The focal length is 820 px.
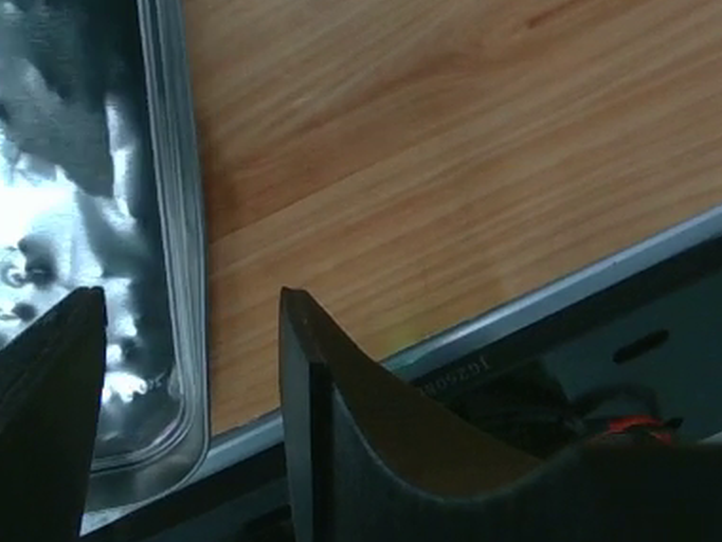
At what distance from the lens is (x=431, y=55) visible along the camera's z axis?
6.62 inches

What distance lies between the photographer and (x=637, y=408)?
254 millimetres

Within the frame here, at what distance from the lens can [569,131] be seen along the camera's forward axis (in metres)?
0.192

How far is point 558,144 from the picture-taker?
193 millimetres

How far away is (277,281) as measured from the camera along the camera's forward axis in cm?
19.0

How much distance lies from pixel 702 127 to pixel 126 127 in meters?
0.135

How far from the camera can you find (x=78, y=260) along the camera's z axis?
167 mm

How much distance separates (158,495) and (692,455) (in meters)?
0.195

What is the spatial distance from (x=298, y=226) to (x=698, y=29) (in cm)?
9.7

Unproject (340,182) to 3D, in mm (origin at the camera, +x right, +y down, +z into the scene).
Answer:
(-5, -19, 179)

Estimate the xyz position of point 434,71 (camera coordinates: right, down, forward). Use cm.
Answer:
(1.5, -4.1, 17.1)

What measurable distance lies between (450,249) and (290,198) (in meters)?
0.044

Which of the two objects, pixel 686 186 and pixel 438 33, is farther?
pixel 686 186

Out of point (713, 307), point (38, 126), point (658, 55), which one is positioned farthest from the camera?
point (713, 307)

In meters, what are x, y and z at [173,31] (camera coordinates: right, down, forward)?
(-0.035, -0.044, 0.145)

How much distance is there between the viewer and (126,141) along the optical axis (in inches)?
6.09

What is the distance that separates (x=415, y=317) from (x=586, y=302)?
52 mm

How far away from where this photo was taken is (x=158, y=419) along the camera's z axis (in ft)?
0.661

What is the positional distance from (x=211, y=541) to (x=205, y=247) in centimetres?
9.8

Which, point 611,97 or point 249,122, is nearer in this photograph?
point 249,122

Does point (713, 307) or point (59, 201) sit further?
point (713, 307)

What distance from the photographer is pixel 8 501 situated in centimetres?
8.0

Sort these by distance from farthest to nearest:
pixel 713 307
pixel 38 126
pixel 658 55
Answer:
pixel 713 307 > pixel 658 55 > pixel 38 126
